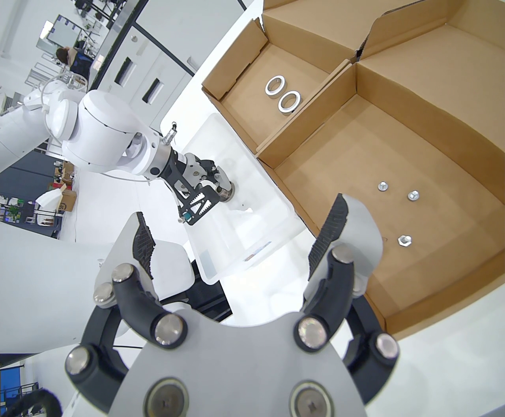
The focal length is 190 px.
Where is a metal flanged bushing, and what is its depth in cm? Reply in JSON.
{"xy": [292, 94], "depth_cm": 40.0}
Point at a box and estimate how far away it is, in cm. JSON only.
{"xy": [69, 197], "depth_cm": 360.2}
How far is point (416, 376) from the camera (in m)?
0.207
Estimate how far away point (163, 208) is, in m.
1.911
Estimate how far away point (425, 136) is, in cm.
25.0
